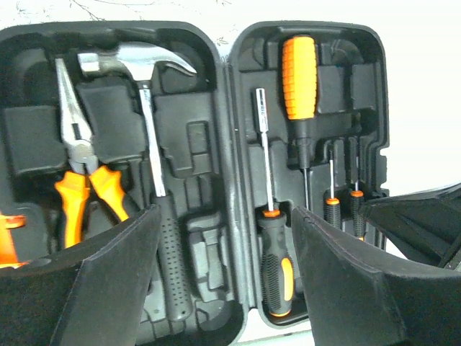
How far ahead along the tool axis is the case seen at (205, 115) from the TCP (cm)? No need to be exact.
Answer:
8 centimetres
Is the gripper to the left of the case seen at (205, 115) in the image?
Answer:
no
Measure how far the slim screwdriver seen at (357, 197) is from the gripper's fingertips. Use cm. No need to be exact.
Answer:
17 centimetres
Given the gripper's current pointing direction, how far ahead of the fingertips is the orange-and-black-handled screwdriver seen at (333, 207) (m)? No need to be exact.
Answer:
0.06 metres
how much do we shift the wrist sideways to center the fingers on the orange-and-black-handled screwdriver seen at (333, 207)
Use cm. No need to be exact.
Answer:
right 10 centimetres
